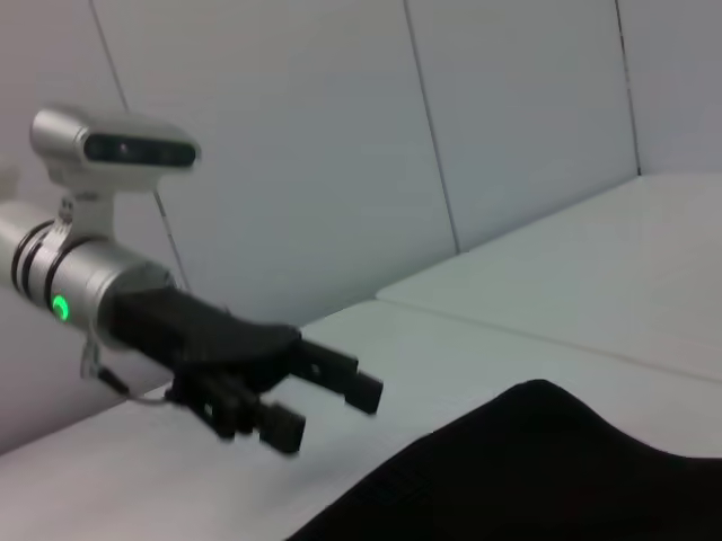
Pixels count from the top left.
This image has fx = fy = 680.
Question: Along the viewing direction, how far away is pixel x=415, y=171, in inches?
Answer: 39.4 inches

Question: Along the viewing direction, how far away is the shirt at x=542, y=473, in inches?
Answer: 16.7 inches

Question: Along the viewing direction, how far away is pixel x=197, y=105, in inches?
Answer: 32.6 inches

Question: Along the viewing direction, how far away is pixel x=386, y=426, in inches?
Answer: 22.0 inches

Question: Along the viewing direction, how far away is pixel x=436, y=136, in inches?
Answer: 39.8 inches

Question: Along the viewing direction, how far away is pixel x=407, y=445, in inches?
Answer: 19.6 inches

